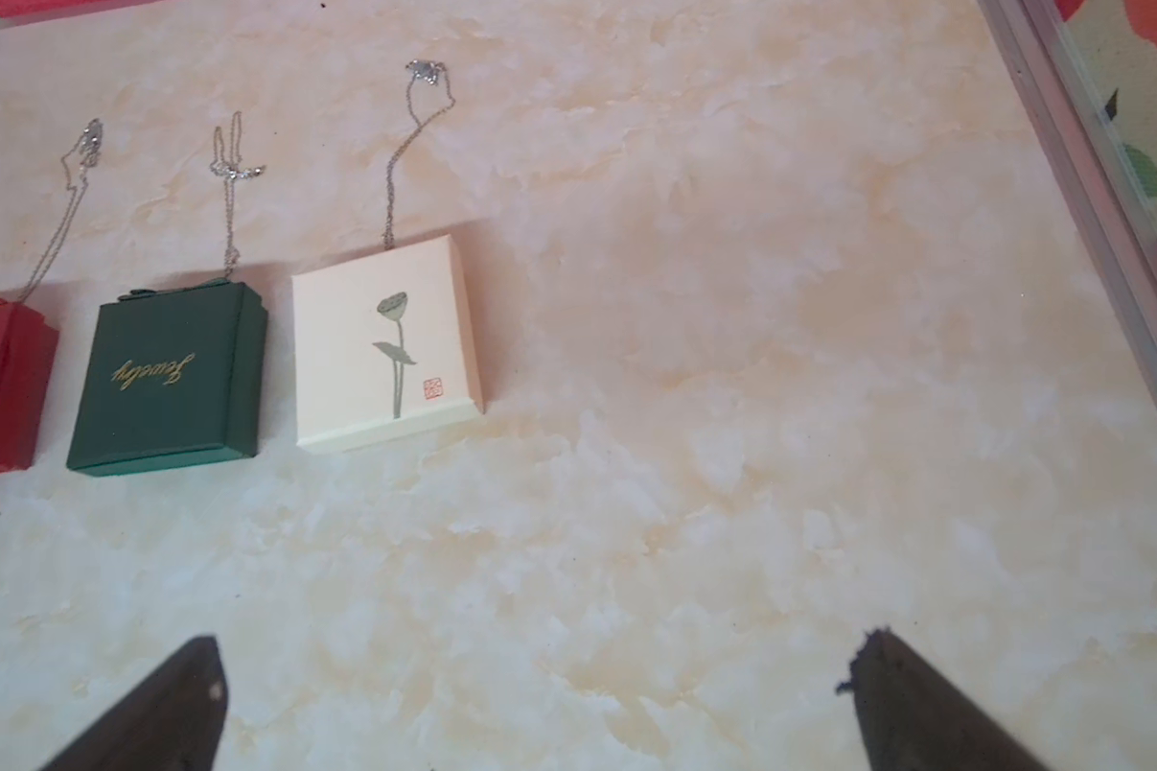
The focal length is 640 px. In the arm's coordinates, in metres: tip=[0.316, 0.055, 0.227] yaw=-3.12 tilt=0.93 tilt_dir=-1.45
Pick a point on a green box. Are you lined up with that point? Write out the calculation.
Green box: pixel (169, 409)
Spot straight below the gripper: (601, 661)
Gap right in the image ≈ -0.211 m
Gap up in the image ≈ 0.104 m
Image right, in the arm's axes = (cos(yaw), sin(yaw)) = (cos(-3.12), sin(-3.12)) = (-1.000, -0.022)
Image up, in the arm's axes = (-sin(yaw), cos(yaw)) = (0.022, -1.000)
Move = gap right × image right + gap up × image up = -0.211 × (-1.000, -0.022) + 0.104 × (0.022, -1.000) = (0.213, -0.099) m
Goal = tip + move = (0.316, 0.055) + (0.213, -0.099) = (0.529, -0.044) m
Distance to move = √(0.213² + (-0.099)²) = 0.235 m
Lined up (within 0.02 m)? 0.235 ≥ 0.02, so no
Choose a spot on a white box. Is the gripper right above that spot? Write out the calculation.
White box: pixel (380, 310)
Spot straight below the gripper: (601, 661)
Gap right in the image ≈ -0.105 m
Gap up in the image ≈ 0.149 m
Image right, in the arm's axes = (cos(yaw), sin(yaw)) = (cos(-3.12), sin(-3.12)) = (-1.000, -0.022)
Image up, in the arm's axes = (-sin(yaw), cos(yaw)) = (0.022, -1.000)
Move = gap right × image right + gap up × image up = -0.105 × (-1.000, -0.022) + 0.149 × (0.022, -1.000) = (0.108, -0.147) m
Goal = tip + move = (0.316, 0.055) + (0.108, -0.147) = (0.424, -0.092) m
Distance to move = √(0.108² + (-0.147)²) = 0.182 m
Lined up (within 0.02 m)? 0.182 ≥ 0.02, so no
